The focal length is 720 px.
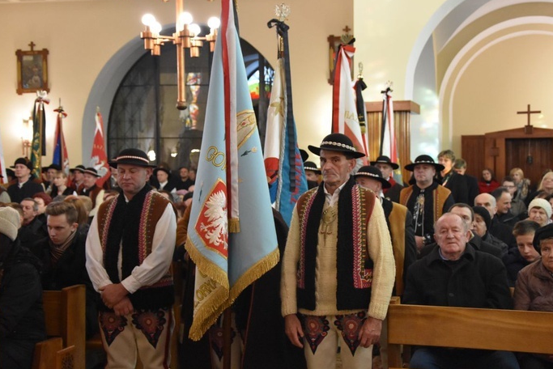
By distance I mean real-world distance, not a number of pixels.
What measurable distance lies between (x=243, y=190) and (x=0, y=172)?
7.63 meters

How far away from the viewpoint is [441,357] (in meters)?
3.79

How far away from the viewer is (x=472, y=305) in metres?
3.83

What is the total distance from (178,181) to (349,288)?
903 cm

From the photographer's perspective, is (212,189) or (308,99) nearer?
(212,189)

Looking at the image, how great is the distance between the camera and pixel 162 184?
12083 mm

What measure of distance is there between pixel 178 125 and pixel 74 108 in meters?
2.02

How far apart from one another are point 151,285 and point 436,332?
1621mm

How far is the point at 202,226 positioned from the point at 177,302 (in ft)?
4.00

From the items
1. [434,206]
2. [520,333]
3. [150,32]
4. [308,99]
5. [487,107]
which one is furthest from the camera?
[487,107]

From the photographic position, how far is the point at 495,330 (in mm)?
3344

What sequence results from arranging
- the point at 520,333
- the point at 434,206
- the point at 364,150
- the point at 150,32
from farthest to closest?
the point at 150,32 > the point at 364,150 > the point at 434,206 > the point at 520,333

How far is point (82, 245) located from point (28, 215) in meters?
2.28

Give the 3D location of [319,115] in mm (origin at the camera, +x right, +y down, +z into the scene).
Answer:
(757, -1222, 12677)

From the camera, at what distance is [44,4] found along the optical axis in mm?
13951

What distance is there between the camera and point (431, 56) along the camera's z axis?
12811 mm

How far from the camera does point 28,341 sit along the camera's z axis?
151 inches

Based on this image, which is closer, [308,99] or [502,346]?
[502,346]

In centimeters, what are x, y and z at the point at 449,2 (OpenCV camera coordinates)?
(223, -235, 921)

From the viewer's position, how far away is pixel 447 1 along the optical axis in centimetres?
916

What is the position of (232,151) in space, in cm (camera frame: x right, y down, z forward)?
(-23, -17, 371)

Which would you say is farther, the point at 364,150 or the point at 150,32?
the point at 150,32

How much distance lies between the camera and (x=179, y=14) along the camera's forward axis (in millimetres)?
8037
